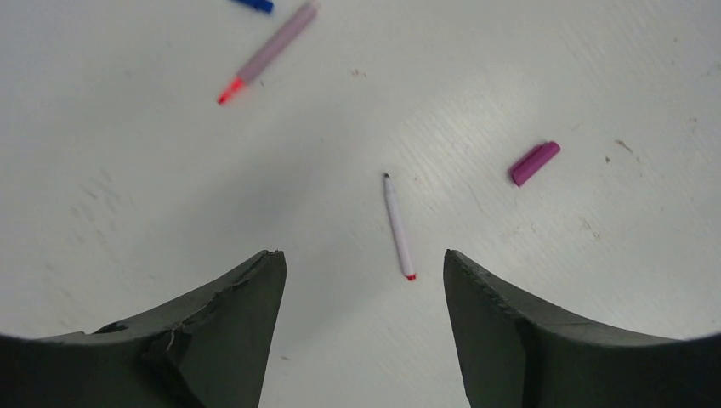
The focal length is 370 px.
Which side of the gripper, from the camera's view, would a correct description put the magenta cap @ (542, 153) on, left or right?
right
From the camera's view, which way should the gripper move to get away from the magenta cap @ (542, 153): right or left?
left
